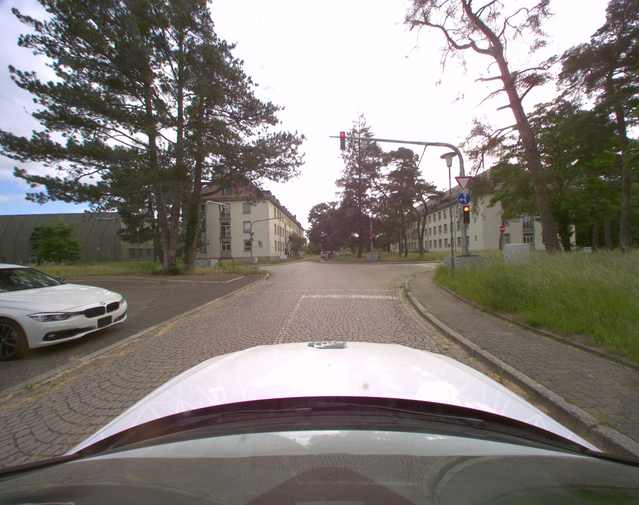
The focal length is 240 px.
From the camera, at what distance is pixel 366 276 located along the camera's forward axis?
14.8m

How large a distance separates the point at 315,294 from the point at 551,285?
626cm

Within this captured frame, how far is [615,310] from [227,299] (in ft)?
30.6

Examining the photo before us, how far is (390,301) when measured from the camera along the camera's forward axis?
24.6ft

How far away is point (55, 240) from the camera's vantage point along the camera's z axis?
105ft

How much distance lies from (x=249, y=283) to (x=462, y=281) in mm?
9787

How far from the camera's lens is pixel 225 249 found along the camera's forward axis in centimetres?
4517

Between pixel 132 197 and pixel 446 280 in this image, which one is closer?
pixel 446 280

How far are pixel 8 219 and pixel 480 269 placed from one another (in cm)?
7609

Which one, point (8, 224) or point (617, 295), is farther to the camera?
point (8, 224)

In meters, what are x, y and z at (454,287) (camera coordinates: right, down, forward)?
(4.23, 1.18, 7.75)

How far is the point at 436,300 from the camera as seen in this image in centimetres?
692

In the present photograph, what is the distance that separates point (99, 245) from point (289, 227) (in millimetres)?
40113

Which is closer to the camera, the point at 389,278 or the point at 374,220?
the point at 389,278

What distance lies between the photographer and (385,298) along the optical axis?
800 cm

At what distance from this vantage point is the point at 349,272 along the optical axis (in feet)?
56.9

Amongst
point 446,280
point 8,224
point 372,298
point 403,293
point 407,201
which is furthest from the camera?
point 8,224

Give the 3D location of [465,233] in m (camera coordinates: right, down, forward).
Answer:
(29.87, -3.76, 50.55)

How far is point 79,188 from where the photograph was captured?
11.9 meters

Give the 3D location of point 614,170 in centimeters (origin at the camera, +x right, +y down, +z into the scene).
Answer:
(1729, -472, 1424)

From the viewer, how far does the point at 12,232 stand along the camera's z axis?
150 ft

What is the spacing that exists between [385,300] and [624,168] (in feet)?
52.7

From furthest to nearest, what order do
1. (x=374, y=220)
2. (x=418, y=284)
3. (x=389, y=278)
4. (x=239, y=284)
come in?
(x=374, y=220), (x=389, y=278), (x=239, y=284), (x=418, y=284)
